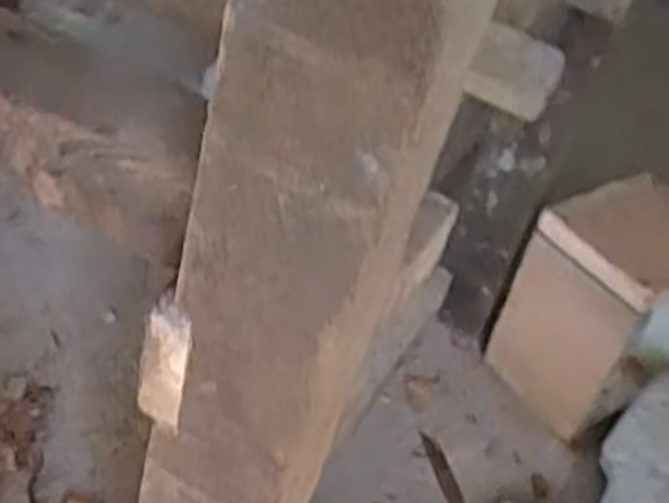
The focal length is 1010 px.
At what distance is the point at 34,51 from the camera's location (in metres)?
0.42

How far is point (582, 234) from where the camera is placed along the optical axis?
0.75m

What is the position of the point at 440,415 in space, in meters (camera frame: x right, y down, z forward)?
(0.086, 0.133, 0.814)

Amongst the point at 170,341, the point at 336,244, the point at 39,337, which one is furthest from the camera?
the point at 39,337

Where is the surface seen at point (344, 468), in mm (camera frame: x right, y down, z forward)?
(8, 164, 753)

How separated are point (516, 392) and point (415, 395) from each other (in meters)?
0.09

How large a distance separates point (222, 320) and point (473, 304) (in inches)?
22.27

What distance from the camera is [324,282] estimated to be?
11.62 inches

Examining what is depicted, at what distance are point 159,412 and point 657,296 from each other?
0.46 m

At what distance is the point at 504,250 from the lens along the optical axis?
835mm

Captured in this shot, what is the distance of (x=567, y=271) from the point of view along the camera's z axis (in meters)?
0.76

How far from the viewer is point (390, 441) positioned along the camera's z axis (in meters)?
0.78

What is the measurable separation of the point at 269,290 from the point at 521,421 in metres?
0.56

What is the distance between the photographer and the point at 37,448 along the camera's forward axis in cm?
71.3

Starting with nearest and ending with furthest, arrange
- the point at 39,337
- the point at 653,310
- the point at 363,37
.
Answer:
the point at 363,37, the point at 653,310, the point at 39,337

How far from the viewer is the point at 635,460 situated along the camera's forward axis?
0.74 m

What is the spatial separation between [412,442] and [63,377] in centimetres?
28.4

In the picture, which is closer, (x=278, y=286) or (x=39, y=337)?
(x=278, y=286)

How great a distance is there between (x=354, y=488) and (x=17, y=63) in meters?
0.43

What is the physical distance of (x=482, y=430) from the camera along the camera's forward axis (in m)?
0.81

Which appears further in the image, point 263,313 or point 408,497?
point 408,497

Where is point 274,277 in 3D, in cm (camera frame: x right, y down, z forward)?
(-1.8, 0.8, 30.4)

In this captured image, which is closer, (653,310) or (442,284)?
(653,310)
